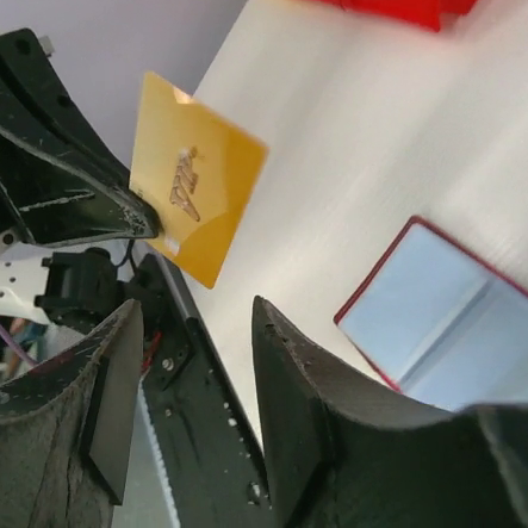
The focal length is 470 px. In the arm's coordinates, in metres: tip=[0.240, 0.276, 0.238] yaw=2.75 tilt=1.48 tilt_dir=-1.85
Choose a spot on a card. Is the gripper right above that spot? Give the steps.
Card: pixel (198, 165)
Spot straight below the gripper: (482, 408)
Error right in the picture ≈ 0.004 m
Error up in the picture ≈ 0.056 m
Picture right, in the arm's axes = (cos(yaw), sin(yaw)) = (cos(2.75), sin(2.75)) = (-0.924, 0.382)
Picture up, in the arm's axes = (-sin(yaw), cos(yaw)) = (-0.382, -0.924)
Move = error right · picture right + error up · picture up = 0.004 · (-0.924, 0.382) + 0.056 · (-0.382, -0.924) = (-0.025, -0.050) m
Goal = tip + move = (0.240, 0.276) + (-0.025, -0.050) = (0.215, 0.226) m
Length of the move = √((-0.025)² + (-0.050)²) = 0.056 m
Lined up (within 0.02 m)? 0.056 ≥ 0.02, so no
